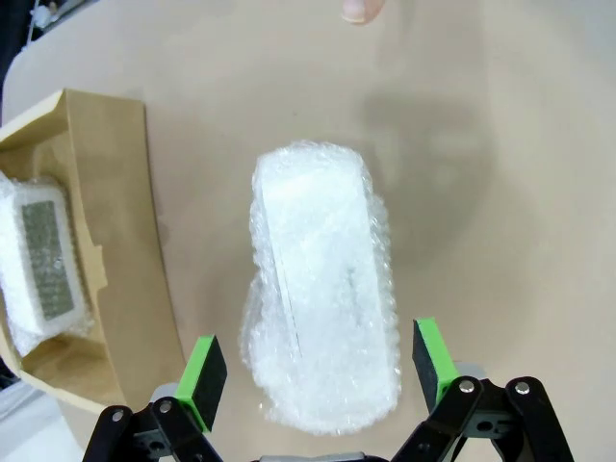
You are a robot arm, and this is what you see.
In this picture, how far from the camera is point (x=20, y=223)?
Options: 233 mm | 416 mm
233 mm
In this picture, how far from the camera is point (x=305, y=48)?
Options: 152 mm | 321 mm | 221 mm
221 mm
In this picture, how far from the camera is point (x=343, y=144)?
Options: 228 mm | 441 mm
228 mm
